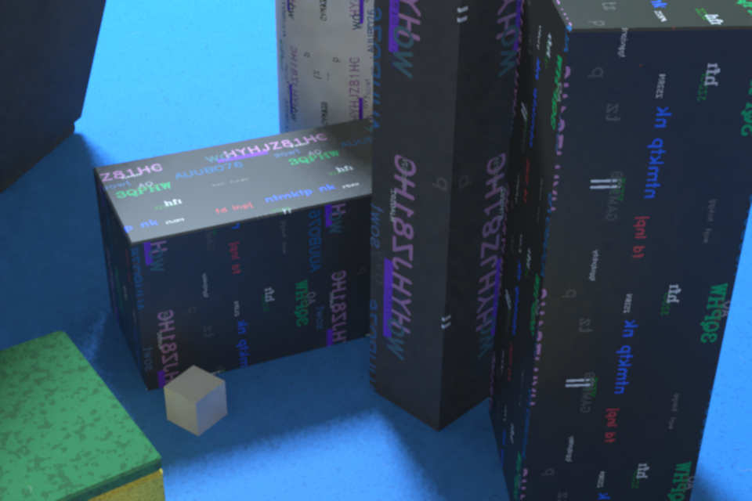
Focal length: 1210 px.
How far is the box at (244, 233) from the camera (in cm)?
54.5
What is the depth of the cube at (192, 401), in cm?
51.3
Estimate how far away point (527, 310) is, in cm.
41.6
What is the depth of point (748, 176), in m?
0.372
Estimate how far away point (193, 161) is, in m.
0.533
